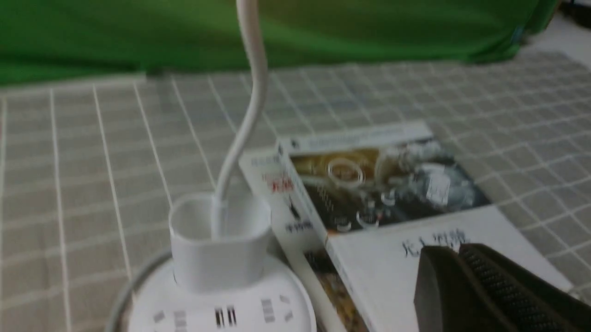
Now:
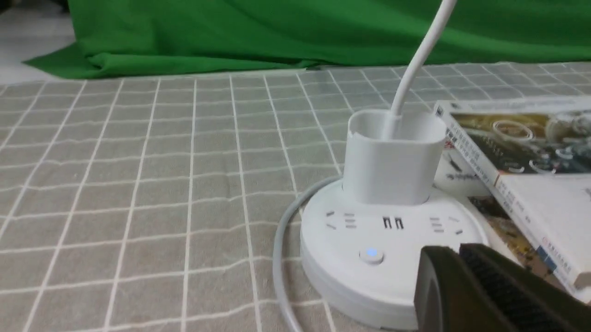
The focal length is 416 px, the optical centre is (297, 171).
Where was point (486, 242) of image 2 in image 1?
[314, 323]
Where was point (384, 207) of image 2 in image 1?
[218, 295]
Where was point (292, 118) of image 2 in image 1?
[126, 156]
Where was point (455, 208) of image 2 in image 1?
[287, 283]
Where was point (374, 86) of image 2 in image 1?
[222, 104]
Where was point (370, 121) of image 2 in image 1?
[195, 210]
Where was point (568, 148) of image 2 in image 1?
[392, 191]
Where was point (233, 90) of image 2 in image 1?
[55, 116]
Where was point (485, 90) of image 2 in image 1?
[330, 104]
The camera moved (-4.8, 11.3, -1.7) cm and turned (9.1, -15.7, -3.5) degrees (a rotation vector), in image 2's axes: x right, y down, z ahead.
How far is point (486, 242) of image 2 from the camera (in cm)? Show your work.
Match in image 1: (314, 323)
Lens distortion: small
Corrected for the turn = (314, 323) rotated by (-9.1, 15.7, 3.5) degrees = (426, 418)
Parallax in y = 418 - 242 = 176 px
Pixels from centre = 418 - 171 = 247 px
Depth = (focal length * move down - pixels from centre * move ahead) / parallax = (416 * 11.3 - 247 * (-1.7)) / 176 = (4700.8 - (-419.9)) / 176 = 5120.7 / 176 = 29.1 cm
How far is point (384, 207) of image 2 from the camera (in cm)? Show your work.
Match in image 1: (218, 295)
Lens distortion: small
Corrected for the turn = (218, 295) rotated by (-9.1, 15.7, 3.5) degrees = (322, 367)
Parallax in y = 367 - 207 = 160 px
Pixels from centre = 367 - 171 = 196 px
Depth = (focal length * move down - pixels from centre * move ahead) / parallax = (416 * 11.3 - 196 * (-1.7)) / 160 = (4700.8 - (-333.2)) / 160 = 5034 / 160 = 31.5 cm
